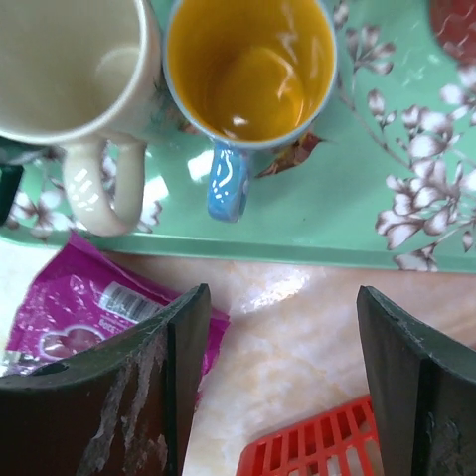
If horizontal pixel positions are counted from the image's left edge, is the green mug at pixel (x=6, y=154)'s value smaller or larger than the gripper's? -> Smaller
Going from the top of the image toward the bottom, which do you get to later: the green mug at pixel (x=6, y=154) or the cream mug at pixel (x=70, y=79)? -> The green mug
A gripper heading camera-right to come level with the green mug at pixel (x=6, y=154) halts here. Which error is this, overshot or stopped short? -> Overshot
